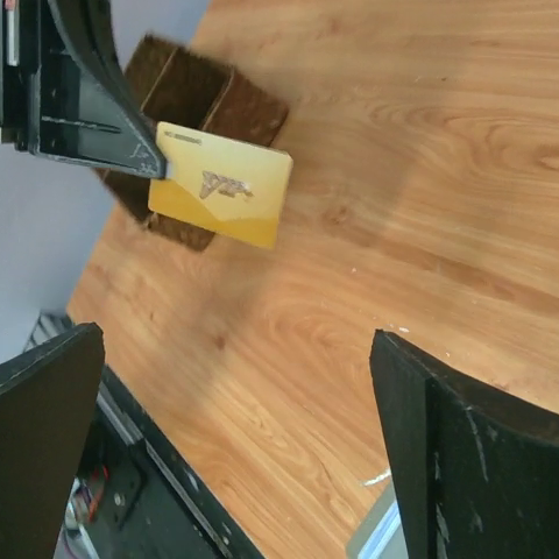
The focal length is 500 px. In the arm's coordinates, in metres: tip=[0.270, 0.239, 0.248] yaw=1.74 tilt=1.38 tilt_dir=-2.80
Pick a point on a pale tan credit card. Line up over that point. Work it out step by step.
Pale tan credit card: at (220, 192)
Where the gripper would land: (503, 426)
Gap right in the picture ≈ -0.072 m
Gap up in the picture ≈ 0.117 m
Picture right, in the arm's axes = (cos(yaw), sin(yaw)) = (cos(1.74), sin(1.74)) = (-0.168, 0.986)
Picture up, in the arm's axes = (-sin(yaw), cos(yaw)) = (-0.986, -0.168)
Move = gap right · picture right + gap up · picture up = -0.072 · (-0.168, 0.986) + 0.117 · (-0.986, -0.168) = (-0.103, -0.091) m
New position = tip + move = (0.270, 0.239) + (-0.103, -0.091) = (0.167, 0.148) m
Length of the move = √((-0.103)² + (-0.091)²) = 0.137 m
Lined up before the move (within 0.02 m)? 0.137 ≥ 0.02, so no
